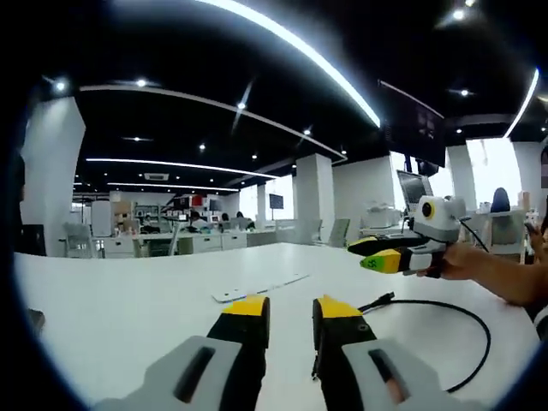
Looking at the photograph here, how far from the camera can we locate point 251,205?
585.1 centimetres

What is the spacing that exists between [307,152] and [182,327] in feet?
15.756

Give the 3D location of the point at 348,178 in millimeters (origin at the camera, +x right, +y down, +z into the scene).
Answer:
(1724, -937, 4897)

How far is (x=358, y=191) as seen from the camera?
15.253 feet

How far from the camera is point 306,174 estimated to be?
4.295 meters

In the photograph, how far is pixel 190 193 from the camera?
606.1 cm

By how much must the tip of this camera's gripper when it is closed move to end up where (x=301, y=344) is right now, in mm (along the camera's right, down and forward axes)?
(21, 129, 71)

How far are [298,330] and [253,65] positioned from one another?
8.519 ft

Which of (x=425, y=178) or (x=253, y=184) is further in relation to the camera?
(x=253, y=184)

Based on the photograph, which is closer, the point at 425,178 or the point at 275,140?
the point at 425,178

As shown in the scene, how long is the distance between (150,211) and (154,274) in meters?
6.774

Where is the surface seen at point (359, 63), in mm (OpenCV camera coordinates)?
(920, -1917, 1624)

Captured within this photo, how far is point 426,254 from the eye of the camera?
173 millimetres

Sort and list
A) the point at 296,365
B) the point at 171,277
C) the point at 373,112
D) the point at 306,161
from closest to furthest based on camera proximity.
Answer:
the point at 296,365, the point at 171,277, the point at 373,112, the point at 306,161

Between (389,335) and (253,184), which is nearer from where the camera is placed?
(389,335)

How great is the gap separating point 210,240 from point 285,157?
3498 millimetres

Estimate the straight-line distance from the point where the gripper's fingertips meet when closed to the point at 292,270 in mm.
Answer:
474

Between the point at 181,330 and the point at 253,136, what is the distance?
4.017m

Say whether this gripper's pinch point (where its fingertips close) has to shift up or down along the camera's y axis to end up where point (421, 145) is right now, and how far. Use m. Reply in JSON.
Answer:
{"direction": "up", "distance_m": 0.405}

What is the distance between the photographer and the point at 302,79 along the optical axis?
6.788 ft

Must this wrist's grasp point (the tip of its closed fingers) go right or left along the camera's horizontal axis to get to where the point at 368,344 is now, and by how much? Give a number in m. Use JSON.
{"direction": "right", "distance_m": 0.033}

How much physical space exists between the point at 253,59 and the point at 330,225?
357.2 cm

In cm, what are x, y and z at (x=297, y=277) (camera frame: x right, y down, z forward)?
(2.6, 18.8, 48.9)

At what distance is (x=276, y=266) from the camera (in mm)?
616

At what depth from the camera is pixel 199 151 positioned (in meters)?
3.958

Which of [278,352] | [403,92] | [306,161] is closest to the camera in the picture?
[278,352]

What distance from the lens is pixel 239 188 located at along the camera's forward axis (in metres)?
6.027
